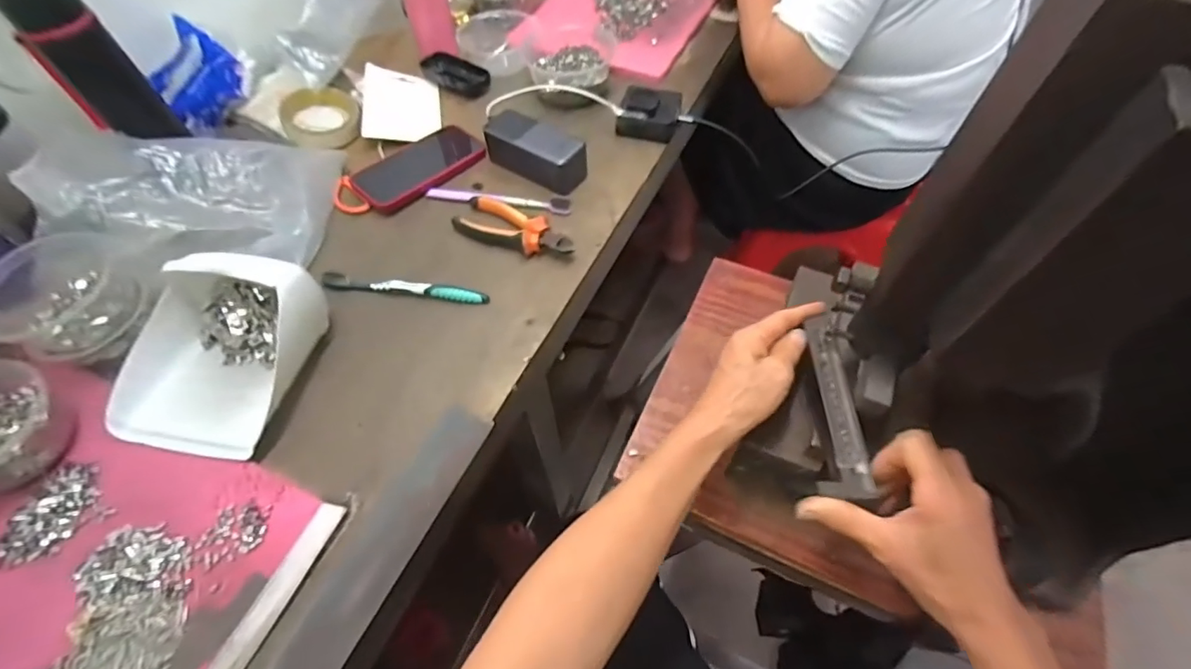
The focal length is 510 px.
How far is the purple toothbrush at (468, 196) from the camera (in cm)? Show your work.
Opposite edges: (425, 195), (570, 206)
Physical span across the view ≈ 17.9 cm
Span in the image = √((570 - 425)² + (206 - 195)²) = 145 px
Distance from the camera = focal length · physical span / span in the image = 510 · 17.9 / 145 = 63.0 cm
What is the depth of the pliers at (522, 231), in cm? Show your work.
Opposite edges: (459, 217), (567, 254)
Physical span across the view ≈ 13.3 cm
Span in the image = √((567 - 459)² + (254 - 217)²) = 114 px
Distance from the camera = focal length · physical span / span in the image = 510 · 13.3 / 114 = 59.5 cm
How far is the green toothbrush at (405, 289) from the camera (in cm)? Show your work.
Opposite edges: (320, 279), (489, 298)
Physical span across the view ≈ 18.2 cm
Span in the image = √((489 - 320)² + (298 - 279)²) = 170 px
Distance from the camera = focal length · physical span / span in the image = 510 · 18.2 / 170 = 54.6 cm
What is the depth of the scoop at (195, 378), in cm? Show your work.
Opposite edges: (260, 255), (179, 452)
Physical span across the view ≈ 19.5 cm
Span in the image = √((260 - 179)² + (452 - 255)²) = 213 px
Distance from the camera = focal length · physical span / span in the image = 510 · 19.5 / 213 = 46.7 cm
